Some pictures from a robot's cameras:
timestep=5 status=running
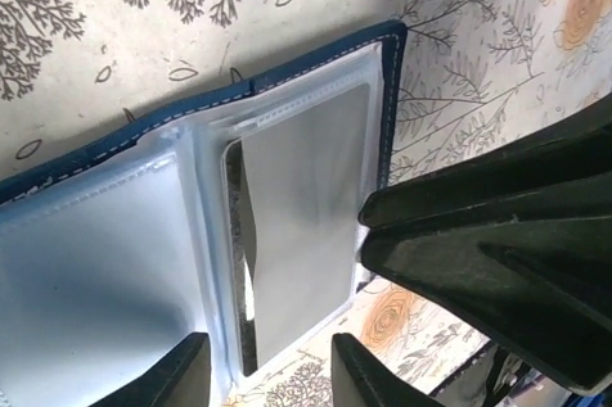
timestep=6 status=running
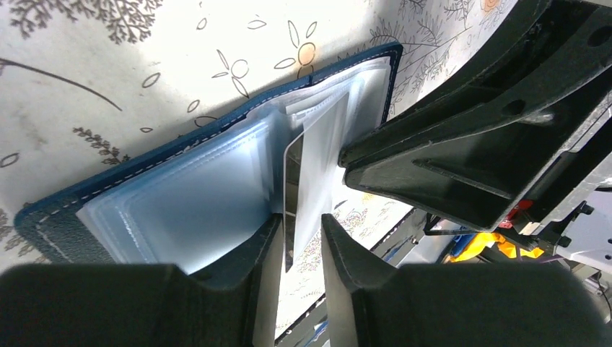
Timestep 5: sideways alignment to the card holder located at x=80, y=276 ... Left: 4.3 cm
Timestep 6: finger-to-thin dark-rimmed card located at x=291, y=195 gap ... 1.7 cm
